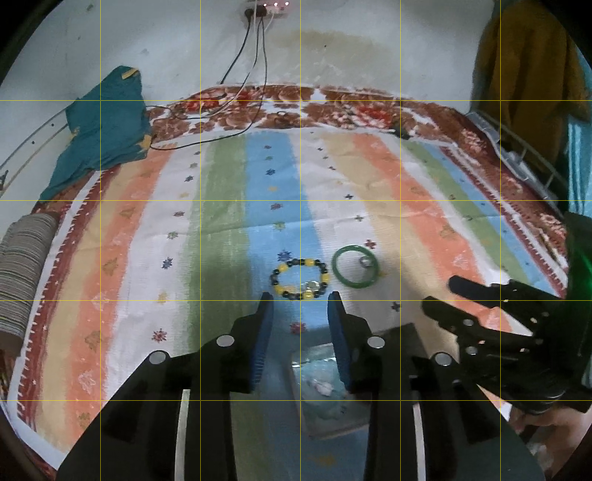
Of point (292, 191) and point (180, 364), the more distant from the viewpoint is point (292, 191).
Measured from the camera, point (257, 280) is 12.4 inches away.
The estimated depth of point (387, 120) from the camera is 29.5 inches.
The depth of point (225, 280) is 12.1 inches.
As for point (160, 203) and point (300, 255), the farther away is point (160, 203).
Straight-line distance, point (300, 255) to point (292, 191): 6.3 inches.
